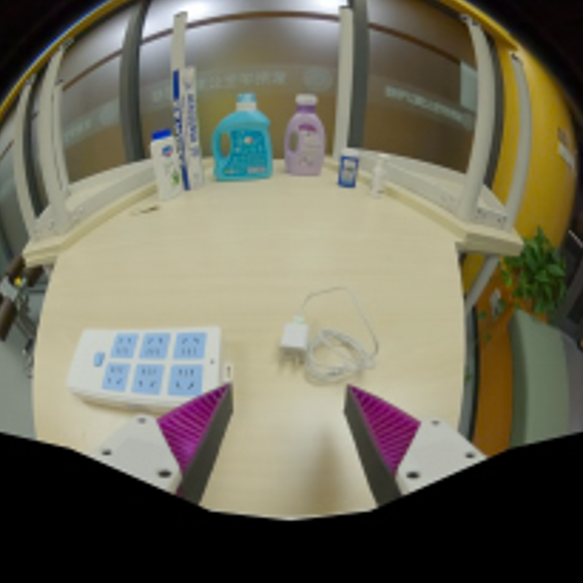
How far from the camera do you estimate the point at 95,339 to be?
231 mm

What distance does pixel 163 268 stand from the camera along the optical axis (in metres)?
0.38

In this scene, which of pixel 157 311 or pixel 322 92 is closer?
pixel 157 311

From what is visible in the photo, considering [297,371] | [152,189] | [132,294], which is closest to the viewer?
[297,371]

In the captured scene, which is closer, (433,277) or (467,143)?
(433,277)

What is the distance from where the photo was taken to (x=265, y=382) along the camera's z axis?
24.7 cm

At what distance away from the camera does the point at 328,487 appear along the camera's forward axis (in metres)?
0.17

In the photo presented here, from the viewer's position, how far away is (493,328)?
38.83 inches

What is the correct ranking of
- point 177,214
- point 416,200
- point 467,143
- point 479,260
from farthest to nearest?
point 479,260, point 467,143, point 416,200, point 177,214

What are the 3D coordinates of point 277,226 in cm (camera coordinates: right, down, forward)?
(-2.8, -12.9, 48.0)

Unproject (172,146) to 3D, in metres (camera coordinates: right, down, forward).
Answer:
(-0.318, -0.389, 0.523)

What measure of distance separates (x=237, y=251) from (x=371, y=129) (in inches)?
36.85

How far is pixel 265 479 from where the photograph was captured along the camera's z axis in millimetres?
173

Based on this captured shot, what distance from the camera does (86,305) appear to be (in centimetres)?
30.9

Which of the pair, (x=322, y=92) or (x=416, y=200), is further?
(x=322, y=92)

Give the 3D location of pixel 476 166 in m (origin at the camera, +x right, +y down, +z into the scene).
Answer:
(0.453, -0.309, 0.416)

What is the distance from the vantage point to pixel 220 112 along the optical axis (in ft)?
2.67

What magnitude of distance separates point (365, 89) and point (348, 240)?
78.4cm

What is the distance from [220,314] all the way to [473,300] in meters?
0.90

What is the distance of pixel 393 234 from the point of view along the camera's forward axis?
1.568ft

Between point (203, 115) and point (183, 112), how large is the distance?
1.446 feet

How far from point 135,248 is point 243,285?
0.881ft

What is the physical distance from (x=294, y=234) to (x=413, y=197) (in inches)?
15.32
